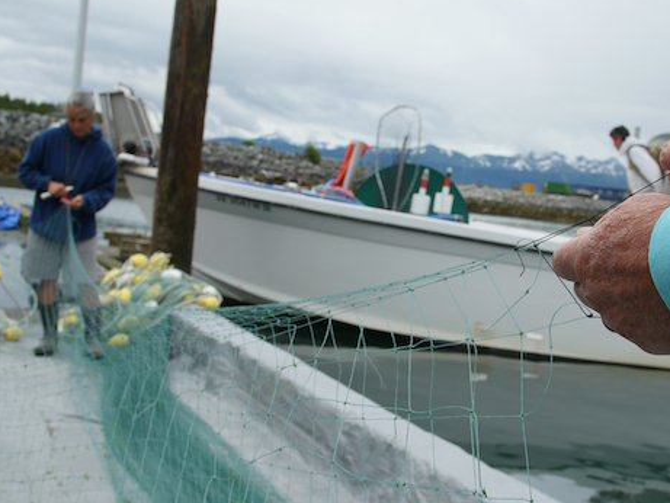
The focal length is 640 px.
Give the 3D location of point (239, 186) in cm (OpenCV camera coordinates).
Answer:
(-101, -68, 689)

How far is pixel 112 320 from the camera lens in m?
3.29

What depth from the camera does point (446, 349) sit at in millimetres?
6144

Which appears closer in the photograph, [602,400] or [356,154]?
[602,400]

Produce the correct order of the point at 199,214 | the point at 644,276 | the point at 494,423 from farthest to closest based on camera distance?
the point at 199,214, the point at 494,423, the point at 644,276

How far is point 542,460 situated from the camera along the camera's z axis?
3.63 m

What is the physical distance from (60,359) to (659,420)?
4.12 meters

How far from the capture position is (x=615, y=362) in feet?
20.7

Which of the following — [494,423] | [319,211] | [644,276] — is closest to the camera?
[644,276]

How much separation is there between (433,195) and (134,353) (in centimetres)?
527

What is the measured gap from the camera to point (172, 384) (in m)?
2.87

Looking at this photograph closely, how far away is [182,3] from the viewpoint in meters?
4.74

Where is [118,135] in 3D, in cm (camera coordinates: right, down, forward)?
(-361, -192, 1103)

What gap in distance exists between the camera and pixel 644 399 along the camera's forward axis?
5227 millimetres

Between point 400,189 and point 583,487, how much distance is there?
15.7 ft

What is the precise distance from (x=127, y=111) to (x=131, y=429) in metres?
9.14

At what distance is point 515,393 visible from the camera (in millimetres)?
4921

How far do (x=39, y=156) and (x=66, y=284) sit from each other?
887mm

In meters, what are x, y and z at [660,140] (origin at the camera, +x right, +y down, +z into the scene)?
(4.54, -1.55, 8.79)

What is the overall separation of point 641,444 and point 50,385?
3.55 meters

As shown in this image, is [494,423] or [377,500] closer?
[377,500]

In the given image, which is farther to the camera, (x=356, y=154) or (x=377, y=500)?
(x=356, y=154)

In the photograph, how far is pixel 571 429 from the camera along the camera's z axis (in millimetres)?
4212
